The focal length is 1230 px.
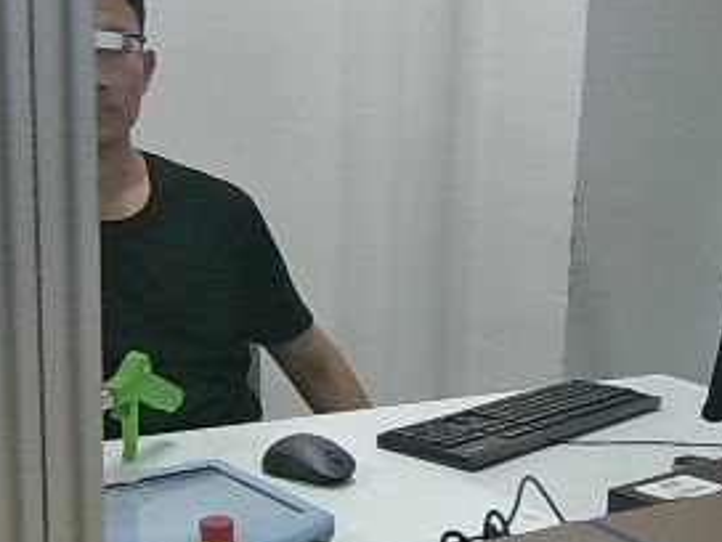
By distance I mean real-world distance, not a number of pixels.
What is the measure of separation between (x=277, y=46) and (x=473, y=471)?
1724 millimetres

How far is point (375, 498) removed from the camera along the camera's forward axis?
124.2 cm

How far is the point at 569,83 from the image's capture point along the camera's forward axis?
252.9 cm

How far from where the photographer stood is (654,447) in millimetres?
1470

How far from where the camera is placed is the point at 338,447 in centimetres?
132.4

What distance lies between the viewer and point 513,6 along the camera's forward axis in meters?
2.626

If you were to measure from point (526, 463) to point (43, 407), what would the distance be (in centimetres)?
85.0

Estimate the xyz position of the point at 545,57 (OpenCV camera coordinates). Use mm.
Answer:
(382, -441, 2573)

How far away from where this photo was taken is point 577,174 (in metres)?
2.527

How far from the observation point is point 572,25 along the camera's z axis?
2.514 m

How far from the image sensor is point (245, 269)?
1.810 meters

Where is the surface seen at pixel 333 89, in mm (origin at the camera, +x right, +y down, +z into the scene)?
(-62, -425, 2977)

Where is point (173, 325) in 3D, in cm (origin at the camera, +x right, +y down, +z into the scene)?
(-25.8, 7.7, 175.0)

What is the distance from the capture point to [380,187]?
116.29 inches

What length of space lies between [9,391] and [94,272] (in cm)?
7.1

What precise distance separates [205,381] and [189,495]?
2.100 feet

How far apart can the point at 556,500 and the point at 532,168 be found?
1.449 meters
